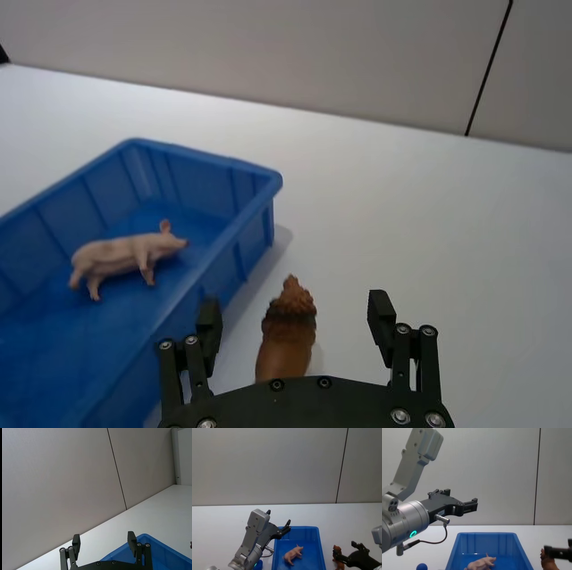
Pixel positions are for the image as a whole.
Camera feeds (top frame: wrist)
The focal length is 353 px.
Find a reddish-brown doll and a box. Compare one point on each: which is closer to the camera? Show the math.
Reddish-brown doll: pixel (288, 337), depth: about 20.3 cm
Box: pixel (257, 186), depth: about 31.7 cm
Comparison: 20.3 < 31.7
Closer to the camera: reddish-brown doll
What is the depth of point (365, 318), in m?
0.278
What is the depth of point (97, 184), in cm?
32.9
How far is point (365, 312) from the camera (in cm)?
28.1
